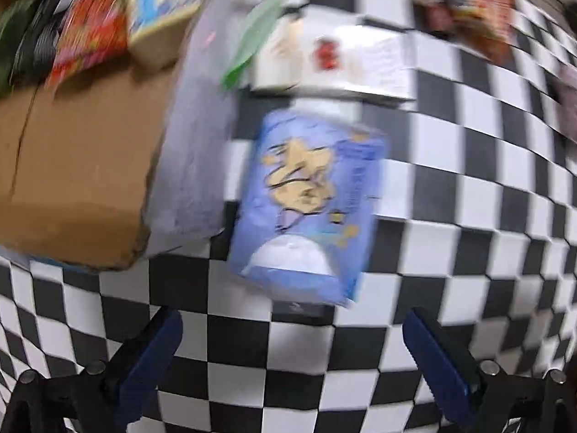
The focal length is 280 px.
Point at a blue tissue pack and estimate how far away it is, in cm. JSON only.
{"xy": [305, 227], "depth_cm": 14.6}
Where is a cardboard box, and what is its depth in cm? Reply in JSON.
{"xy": [77, 196], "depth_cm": 15.8}
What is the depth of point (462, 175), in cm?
18.0
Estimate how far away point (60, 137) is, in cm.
15.5
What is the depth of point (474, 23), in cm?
14.5
